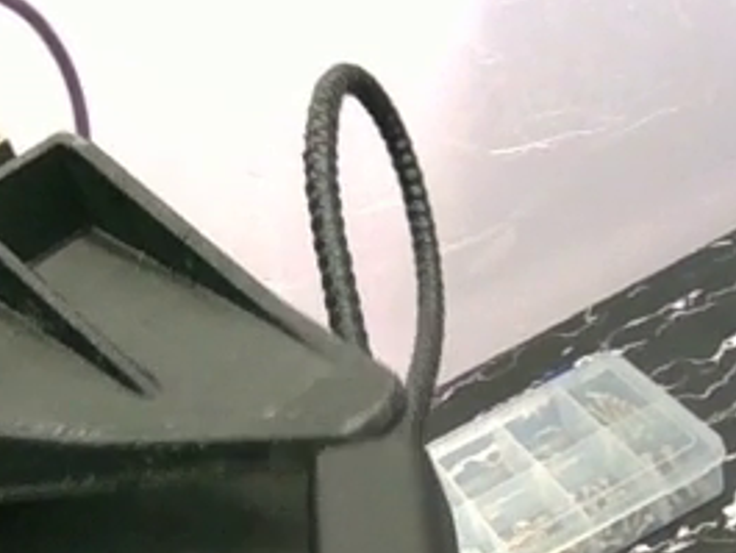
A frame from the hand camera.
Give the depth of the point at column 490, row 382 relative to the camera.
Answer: 92.5 centimetres
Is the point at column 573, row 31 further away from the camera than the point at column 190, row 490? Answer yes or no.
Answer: yes
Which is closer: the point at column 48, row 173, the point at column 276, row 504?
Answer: the point at column 276, row 504
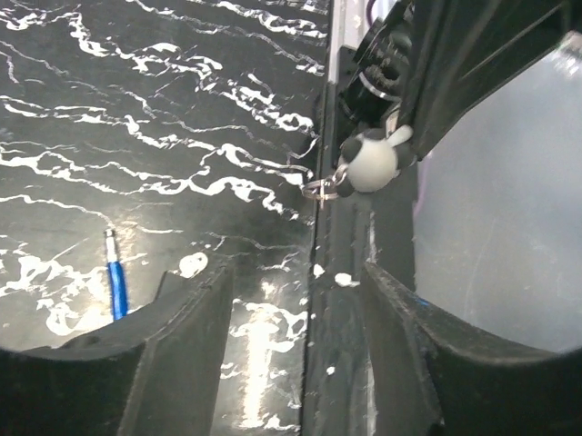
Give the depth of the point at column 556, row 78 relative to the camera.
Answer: 69.3 centimetres
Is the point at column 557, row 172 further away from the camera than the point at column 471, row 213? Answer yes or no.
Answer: yes
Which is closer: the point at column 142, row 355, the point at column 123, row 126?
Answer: the point at column 142, row 355
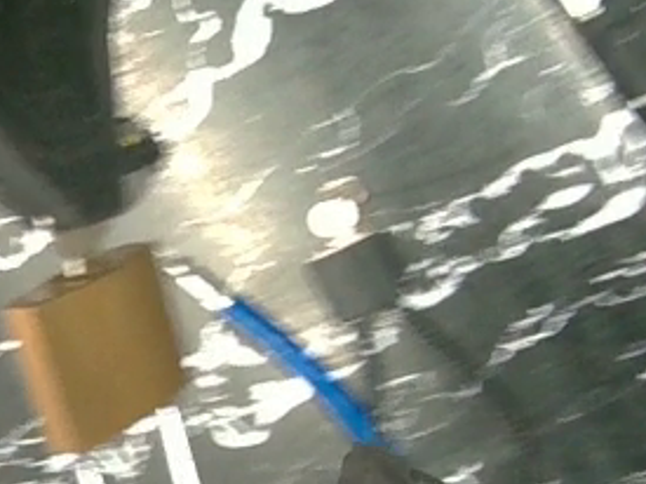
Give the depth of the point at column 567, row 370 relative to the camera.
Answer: 46.6 centimetres
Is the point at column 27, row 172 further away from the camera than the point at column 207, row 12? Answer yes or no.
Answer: no
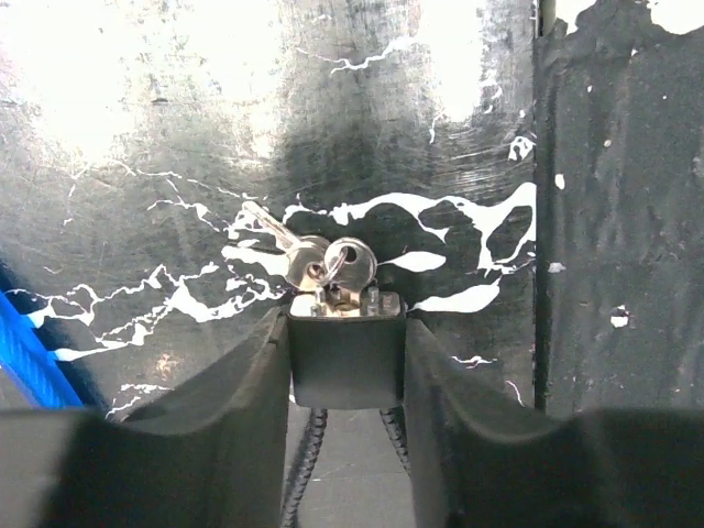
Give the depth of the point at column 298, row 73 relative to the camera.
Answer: 12.5 centimetres
